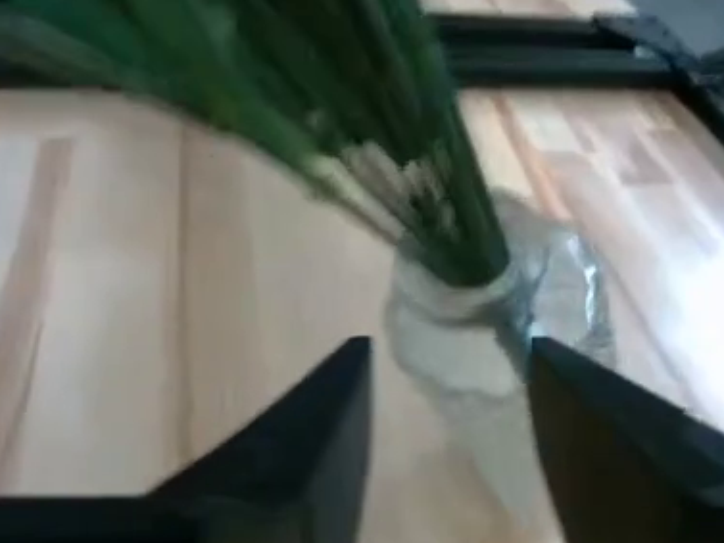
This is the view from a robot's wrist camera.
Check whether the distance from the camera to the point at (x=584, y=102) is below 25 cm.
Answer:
nope
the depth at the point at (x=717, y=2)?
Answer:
around 260 cm
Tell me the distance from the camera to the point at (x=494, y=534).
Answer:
around 22 cm
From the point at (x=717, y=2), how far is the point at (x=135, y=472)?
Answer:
around 315 cm
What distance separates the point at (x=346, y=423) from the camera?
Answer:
around 8 cm
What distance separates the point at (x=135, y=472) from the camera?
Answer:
around 23 cm
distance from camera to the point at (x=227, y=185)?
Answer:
around 33 cm
